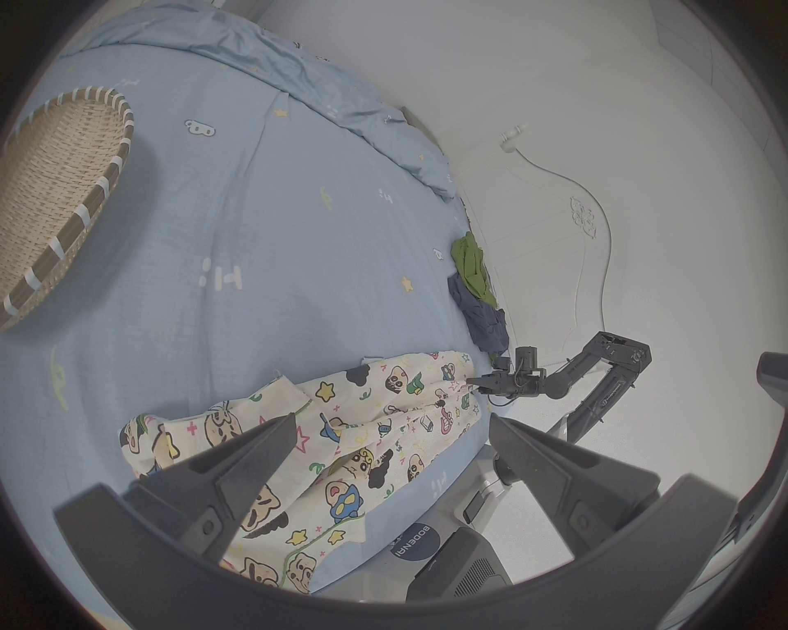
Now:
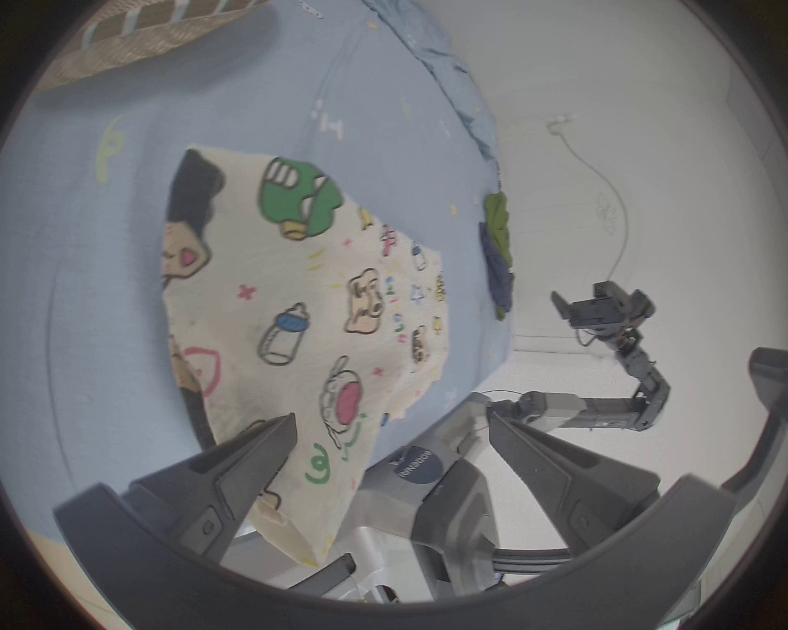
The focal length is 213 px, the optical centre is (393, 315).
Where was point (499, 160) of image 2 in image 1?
[462, 195]
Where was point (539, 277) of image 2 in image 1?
[530, 303]
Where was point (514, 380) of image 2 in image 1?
[531, 416]
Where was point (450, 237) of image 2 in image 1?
[408, 319]
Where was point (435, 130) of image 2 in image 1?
[371, 204]
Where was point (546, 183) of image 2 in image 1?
[513, 205]
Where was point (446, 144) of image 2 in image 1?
[389, 212]
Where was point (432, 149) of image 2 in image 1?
[369, 230]
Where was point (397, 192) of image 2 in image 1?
[323, 310]
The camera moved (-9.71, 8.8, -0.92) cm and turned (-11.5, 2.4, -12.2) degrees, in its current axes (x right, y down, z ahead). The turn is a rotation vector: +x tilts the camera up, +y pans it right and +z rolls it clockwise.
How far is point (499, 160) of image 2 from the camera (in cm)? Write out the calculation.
Same point in image 1: (462, 195)
Lens distortion: too large to triangulate
Depth by eye: about 102.8 cm
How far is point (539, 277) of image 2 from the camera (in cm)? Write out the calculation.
Same point in image 1: (530, 303)
Lens distortion: too large to triangulate
Depth by eye: about 91.9 cm
